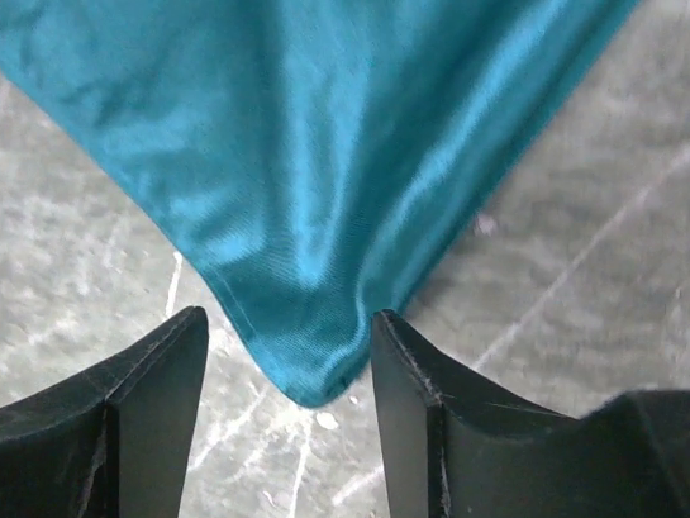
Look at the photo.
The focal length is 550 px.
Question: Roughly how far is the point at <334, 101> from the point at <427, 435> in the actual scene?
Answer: about 5.4 inches

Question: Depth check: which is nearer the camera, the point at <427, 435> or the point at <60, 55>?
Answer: the point at <427, 435>

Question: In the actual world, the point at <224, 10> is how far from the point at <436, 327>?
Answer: about 5.6 inches

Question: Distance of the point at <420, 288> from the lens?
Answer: about 7.4 inches

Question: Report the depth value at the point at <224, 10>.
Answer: about 8.1 inches

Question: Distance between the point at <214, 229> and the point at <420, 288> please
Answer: about 3.4 inches

